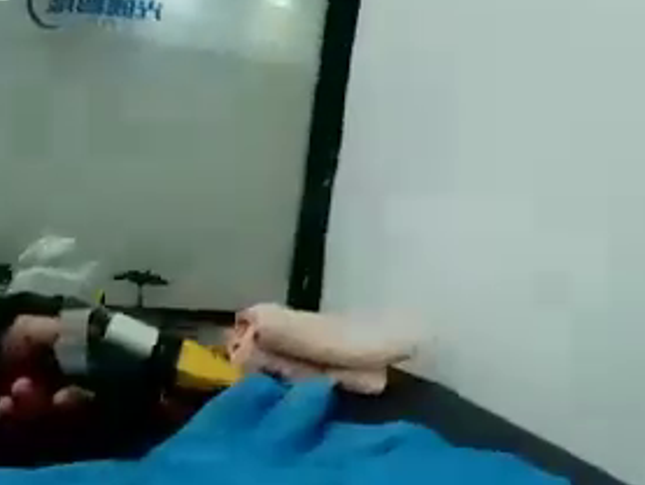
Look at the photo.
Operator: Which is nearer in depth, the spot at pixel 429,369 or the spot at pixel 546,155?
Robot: spot at pixel 546,155
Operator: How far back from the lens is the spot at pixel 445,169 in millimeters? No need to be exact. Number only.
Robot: 596
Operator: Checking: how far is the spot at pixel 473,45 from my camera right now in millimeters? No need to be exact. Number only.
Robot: 563
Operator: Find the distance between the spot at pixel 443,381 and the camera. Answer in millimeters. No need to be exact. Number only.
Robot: 547
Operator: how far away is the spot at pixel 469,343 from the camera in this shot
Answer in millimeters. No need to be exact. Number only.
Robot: 521
